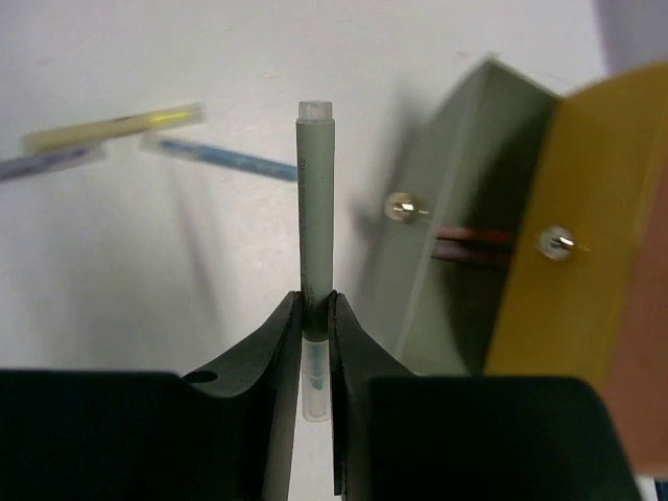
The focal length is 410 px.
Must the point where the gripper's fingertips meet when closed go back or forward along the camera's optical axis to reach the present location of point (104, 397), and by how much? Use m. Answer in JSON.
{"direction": "back", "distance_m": 0.117}

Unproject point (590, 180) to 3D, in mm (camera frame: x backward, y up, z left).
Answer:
(-236, 45, -149)

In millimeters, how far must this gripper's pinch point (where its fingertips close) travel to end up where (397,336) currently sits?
128

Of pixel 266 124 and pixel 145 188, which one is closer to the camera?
pixel 145 188

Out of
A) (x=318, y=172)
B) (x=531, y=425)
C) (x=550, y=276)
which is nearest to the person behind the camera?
(x=531, y=425)

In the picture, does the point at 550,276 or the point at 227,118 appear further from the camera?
the point at 227,118

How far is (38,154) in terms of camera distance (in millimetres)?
269

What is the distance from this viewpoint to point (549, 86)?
39.8 cm

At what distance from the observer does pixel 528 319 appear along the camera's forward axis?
254 mm

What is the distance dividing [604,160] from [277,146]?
22.1 cm

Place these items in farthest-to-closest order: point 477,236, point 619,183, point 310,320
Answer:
point 477,236
point 619,183
point 310,320

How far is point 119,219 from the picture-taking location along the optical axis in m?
0.29

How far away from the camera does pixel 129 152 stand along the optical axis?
0.29 m

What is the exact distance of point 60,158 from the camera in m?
0.27

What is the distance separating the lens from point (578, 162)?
24.7 centimetres

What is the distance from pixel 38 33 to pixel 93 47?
32 mm

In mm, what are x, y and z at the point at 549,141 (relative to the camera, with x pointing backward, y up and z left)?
(-275, 78, -146)

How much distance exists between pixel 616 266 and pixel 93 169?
329mm

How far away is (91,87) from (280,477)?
0.972ft

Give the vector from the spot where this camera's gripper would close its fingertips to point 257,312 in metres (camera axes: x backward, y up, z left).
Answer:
(-0.175, -0.028, 0.055)

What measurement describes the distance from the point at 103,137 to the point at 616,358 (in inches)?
13.23

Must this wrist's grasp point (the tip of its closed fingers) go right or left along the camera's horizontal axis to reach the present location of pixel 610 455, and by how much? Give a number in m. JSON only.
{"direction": "right", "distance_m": 0.027}

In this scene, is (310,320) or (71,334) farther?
(71,334)

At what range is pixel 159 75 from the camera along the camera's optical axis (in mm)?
291

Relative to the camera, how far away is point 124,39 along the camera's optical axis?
28.3 cm

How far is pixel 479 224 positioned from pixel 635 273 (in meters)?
0.16

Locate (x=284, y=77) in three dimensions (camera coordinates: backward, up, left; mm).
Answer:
(-319, 140, 39)
